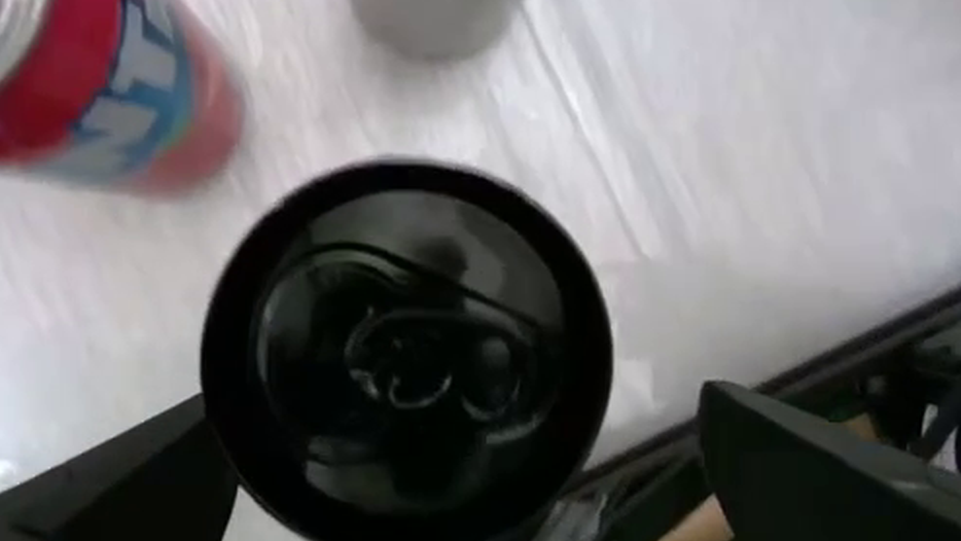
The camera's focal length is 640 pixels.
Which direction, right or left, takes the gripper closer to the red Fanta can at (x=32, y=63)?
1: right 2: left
2
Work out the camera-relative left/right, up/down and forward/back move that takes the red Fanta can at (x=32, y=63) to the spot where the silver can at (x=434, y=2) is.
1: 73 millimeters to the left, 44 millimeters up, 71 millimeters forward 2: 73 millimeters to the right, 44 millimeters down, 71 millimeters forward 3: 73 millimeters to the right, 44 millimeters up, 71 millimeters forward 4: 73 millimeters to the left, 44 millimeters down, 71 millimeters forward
3
